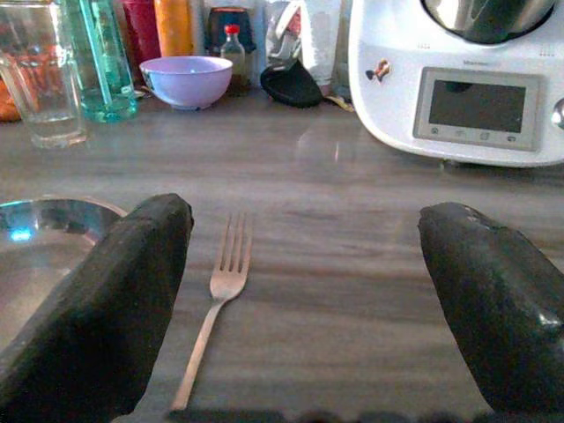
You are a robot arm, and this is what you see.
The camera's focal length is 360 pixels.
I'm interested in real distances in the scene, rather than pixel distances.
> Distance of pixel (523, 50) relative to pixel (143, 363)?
~454mm
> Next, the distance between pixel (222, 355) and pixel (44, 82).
My estimate is 375mm.
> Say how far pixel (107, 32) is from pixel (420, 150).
Looks like 408mm.
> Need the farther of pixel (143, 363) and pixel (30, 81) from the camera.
Pixel (30, 81) is the more distant one.
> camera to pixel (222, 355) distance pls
Roughly 180mm.
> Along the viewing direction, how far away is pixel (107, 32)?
About 452mm.
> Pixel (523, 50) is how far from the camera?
Depth: 372mm.
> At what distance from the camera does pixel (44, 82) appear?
Estimated at 388mm.
